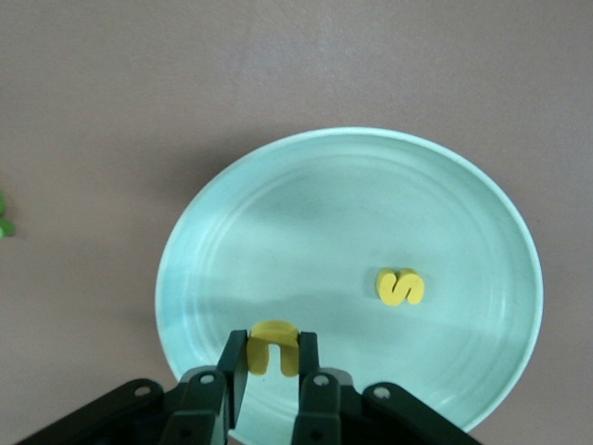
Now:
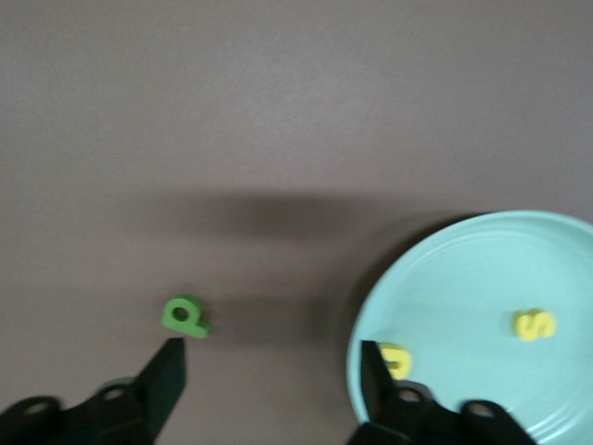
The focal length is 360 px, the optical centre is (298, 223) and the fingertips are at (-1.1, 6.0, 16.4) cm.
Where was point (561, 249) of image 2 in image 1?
[448, 198]
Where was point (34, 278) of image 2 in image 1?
out of view
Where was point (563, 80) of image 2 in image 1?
out of view
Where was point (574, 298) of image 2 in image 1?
[455, 263]
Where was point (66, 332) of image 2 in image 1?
out of view
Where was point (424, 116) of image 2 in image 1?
out of view
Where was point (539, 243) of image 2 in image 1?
[424, 186]
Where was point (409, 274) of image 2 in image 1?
[254, 199]
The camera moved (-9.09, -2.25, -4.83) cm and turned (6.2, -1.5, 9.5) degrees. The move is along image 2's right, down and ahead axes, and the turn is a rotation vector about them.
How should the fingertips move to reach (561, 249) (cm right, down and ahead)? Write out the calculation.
In image 1: (448, 198)
Lens distortion: small
With the camera's turn undone = (448, 198) rotated by (-6.2, 1.5, -9.5) degrees = (455, 211)
Disparity in x = 455 - 561 = -106 px
Pixels from centre = 455 - 298 = 157 px
Depth = (focal length * move right - pixels from centre * move ahead) / disparity = (360 * (-9.09) - 157 * (-4.83)) / (-106) = (-3272.4 - (-758.31)) / (-106) = -2514.09 / (-106) = 23.7 cm
Right of the camera: about 17.5 cm
Down from the camera: about 1.7 cm
From the fingertips = (right, down, depth) - fingertips = (17.5, 1.7, 23.7) - (-1.1, 6.0, 16.4) = (18.6, -4.3, 7.3) cm
Between the fingers? no
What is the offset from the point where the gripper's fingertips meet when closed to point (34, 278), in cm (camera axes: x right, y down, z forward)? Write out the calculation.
In image 1: out of view, so can't triangulate
Depth by eye: about 25.0 cm
Right of the camera: about -18.6 cm
Down from the camera: about 3.8 cm
From the fingertips = (right, down, depth) - fingertips = (-18.6, 3.8, 25.0) - (-1.1, 6.0, 16.4) = (-17.5, -2.2, 8.6) cm
Between the fingers? no
